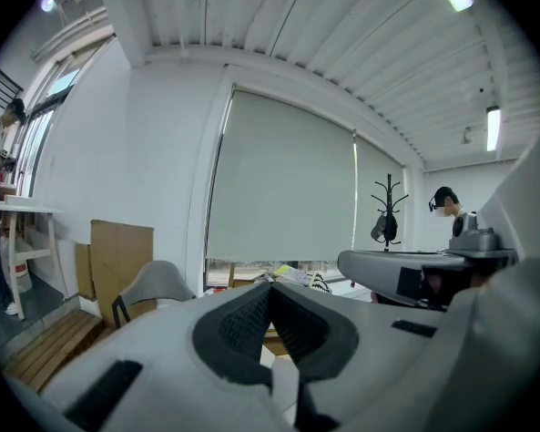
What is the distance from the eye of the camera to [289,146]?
1.38 metres

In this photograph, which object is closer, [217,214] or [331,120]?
[217,214]

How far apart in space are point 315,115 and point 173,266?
221.7 centimetres

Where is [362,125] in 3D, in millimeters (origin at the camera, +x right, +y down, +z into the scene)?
(1378, -1341, 1592)

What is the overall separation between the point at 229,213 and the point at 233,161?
0.49 meters

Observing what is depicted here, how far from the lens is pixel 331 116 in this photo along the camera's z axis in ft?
4.95

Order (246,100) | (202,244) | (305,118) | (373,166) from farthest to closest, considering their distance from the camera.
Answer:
(373,166), (305,118), (246,100), (202,244)

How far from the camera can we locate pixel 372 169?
1.82 metres

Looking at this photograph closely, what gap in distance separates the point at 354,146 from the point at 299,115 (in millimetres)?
945

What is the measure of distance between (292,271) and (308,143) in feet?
4.47

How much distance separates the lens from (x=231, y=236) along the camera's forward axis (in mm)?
1223

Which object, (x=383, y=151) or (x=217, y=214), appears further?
(x=383, y=151)

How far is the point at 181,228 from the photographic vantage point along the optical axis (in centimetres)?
91.7

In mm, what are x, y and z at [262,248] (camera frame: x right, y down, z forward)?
(-70, 313, 1307)

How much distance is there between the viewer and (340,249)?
1.60 meters

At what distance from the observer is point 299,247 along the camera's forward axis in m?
1.42

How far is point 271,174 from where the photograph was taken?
132.9 cm

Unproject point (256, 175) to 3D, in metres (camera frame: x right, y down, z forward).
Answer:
(-0.131, -0.390, 1.286)

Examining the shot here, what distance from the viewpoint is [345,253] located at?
0.12 metres

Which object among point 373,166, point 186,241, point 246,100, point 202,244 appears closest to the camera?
point 186,241

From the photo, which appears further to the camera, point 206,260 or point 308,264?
point 308,264

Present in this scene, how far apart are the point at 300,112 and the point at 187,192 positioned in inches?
61.67

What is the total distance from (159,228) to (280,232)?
1.06 m
